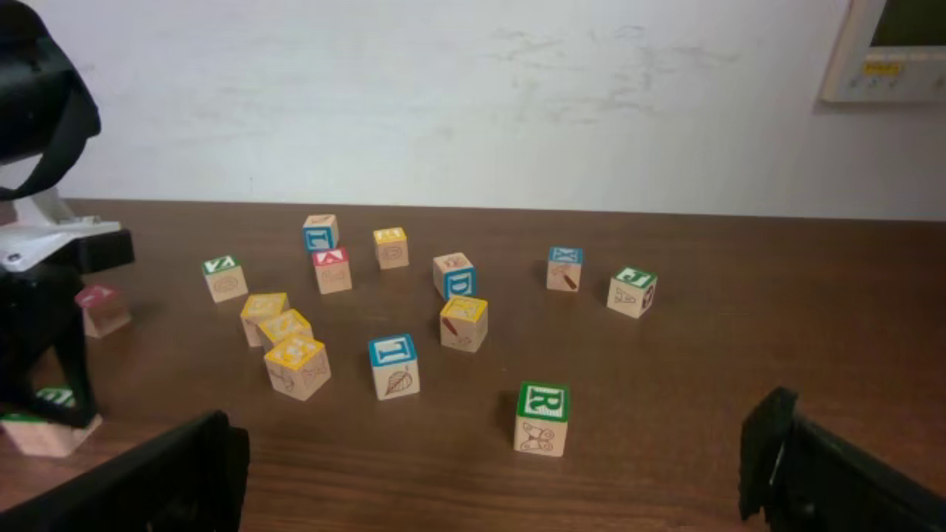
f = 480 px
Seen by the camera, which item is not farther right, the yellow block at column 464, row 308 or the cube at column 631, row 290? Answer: the yellow block
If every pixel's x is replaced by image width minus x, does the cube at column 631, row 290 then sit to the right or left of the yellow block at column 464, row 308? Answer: left
